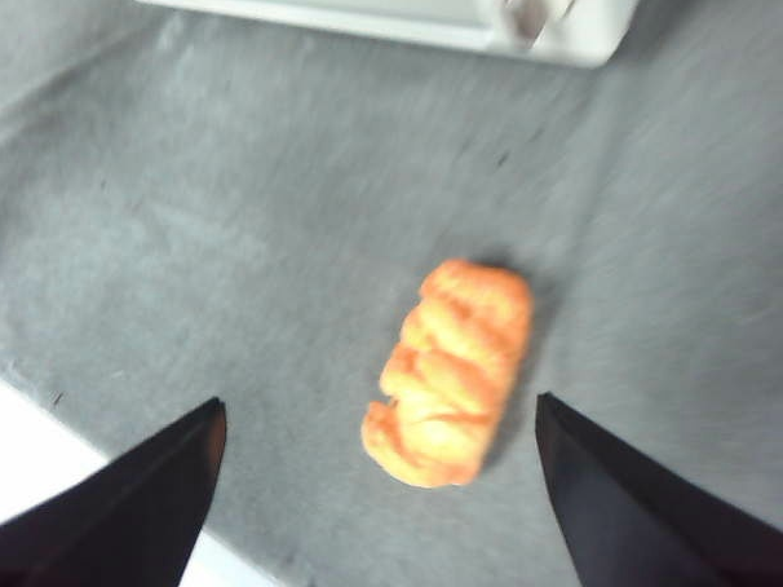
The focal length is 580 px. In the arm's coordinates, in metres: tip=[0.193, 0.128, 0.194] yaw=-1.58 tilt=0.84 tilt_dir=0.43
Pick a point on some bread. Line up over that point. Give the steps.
Bread: at (450, 371)
Going straight down, the gripper lands at: (541, 465)
Gap right in the image ≈ -0.029 m
Gap up in the image ≈ 0.038 m
Image right, in the arm's axes = (cos(yaw), sin(yaw)) = (cos(-1.58), sin(-1.58)) = (-0.009, -1.000)
Image up, in the arm's axes = (-sin(yaw), cos(yaw)) = (1.000, -0.009)
Move = gap right × image right + gap up × image up = -0.029 × (-0.009, -1.000) + 0.038 × (1.000, -0.009) = (0.038, 0.029) m
Target = tip + move = (0.193, 0.128) + (0.038, 0.029) = (0.231, 0.157) m
Length of the move = √(0.038² + 0.029²) = 0.048 m
Lined up before moving (within 0.02 m)? 0.048 ≥ 0.02, so no
